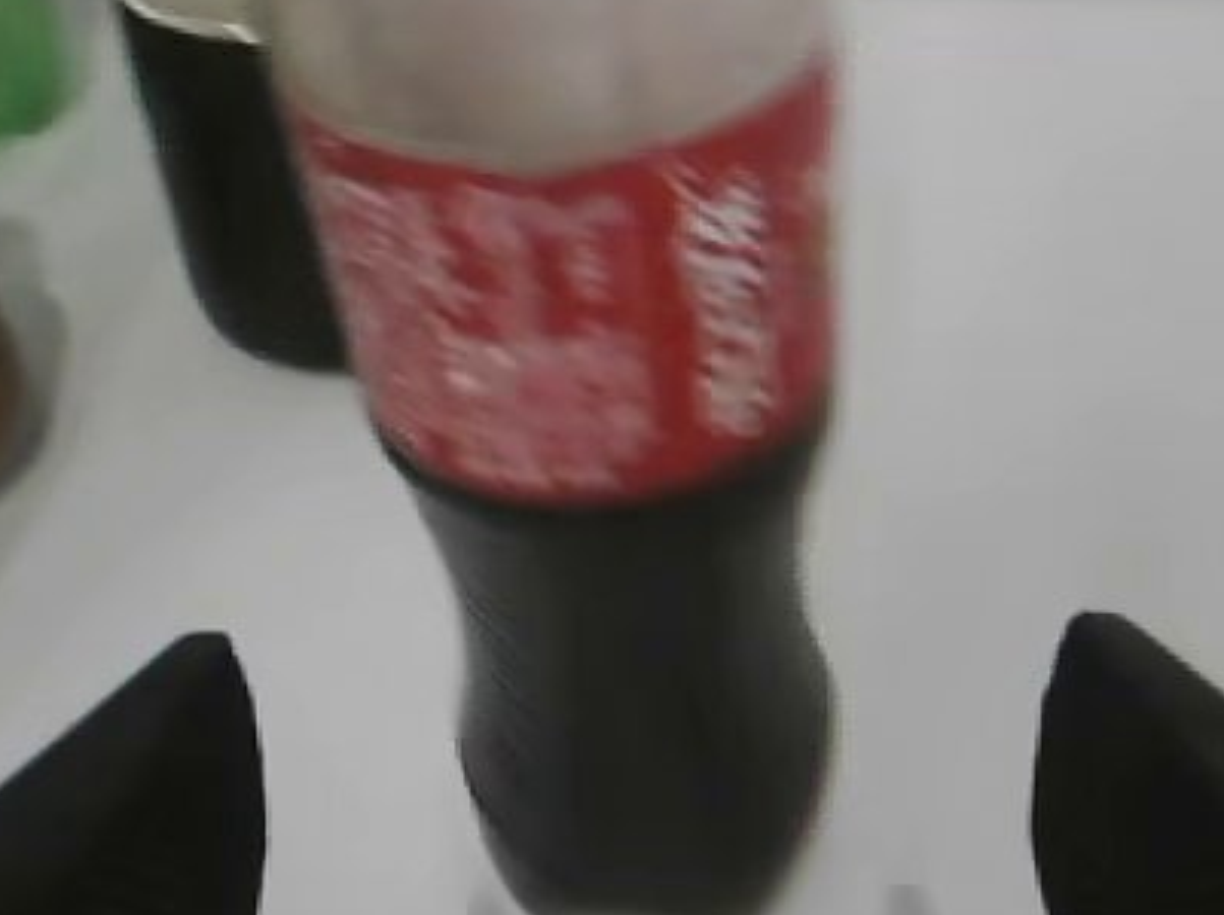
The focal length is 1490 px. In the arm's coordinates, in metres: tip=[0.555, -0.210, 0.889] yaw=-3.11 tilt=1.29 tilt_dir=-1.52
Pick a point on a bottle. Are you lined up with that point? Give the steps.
Bottle: at (657, 282)
Spot straight below the gripper: below the picture
Error right in the picture ~ 0.002 m
Error up in the picture ~ 0.040 m
Picture right, in the arm's axes = (cos(yaw), sin(yaw)) = (cos(-3.11), sin(-3.11)) = (-1.000, -0.032)
Picture up, in the arm's axes = (-sin(yaw), cos(yaw)) = (0.032, -1.000)
Move = error right * picture right + error up * picture up = 0.002 * (-1.000, -0.032) + 0.040 * (0.032, -1.000) = (-0.001, -0.040) m
New position = tip + move = (0.555, -0.210) + (-0.001, -0.040) = (0.554, -0.250) m
Length of the move = sqrt((-0.001)**2 + (-0.040)**2) = 0.040 m
Lined up (within 0.02 m)? 0.040 >= 0.02, so no
